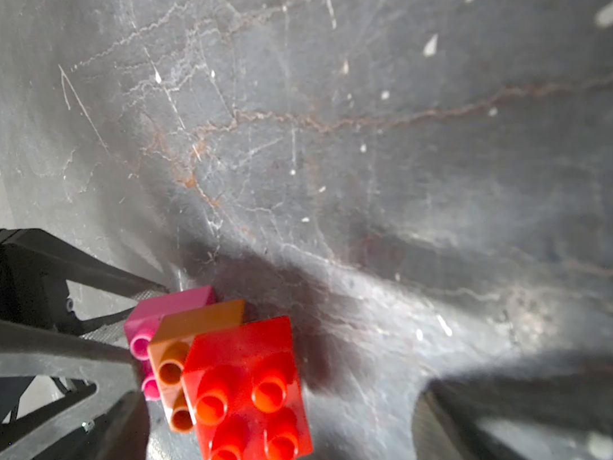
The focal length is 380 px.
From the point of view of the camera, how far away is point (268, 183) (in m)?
0.116

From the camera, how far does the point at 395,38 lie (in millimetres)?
75

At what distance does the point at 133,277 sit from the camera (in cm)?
18.1

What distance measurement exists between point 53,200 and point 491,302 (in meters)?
0.344

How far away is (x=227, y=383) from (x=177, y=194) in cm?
8.0

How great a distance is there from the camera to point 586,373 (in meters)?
0.074

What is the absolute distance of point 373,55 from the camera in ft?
0.261

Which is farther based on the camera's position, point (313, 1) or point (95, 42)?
point (95, 42)

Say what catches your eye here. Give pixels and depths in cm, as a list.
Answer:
- red brick (246,394): 11.3 cm

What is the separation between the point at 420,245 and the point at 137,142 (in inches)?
5.40

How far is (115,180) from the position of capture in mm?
201

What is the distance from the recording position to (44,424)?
141 millimetres

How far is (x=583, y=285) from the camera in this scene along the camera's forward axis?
0.069 metres

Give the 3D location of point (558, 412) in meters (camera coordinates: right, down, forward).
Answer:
(0.049, 0.032, 0.080)

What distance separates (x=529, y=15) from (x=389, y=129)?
3.1cm

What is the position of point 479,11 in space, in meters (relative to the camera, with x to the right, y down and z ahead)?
(0.030, -0.035, 0.064)

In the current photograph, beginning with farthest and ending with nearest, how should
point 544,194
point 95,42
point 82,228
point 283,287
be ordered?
point 82,228
point 95,42
point 283,287
point 544,194
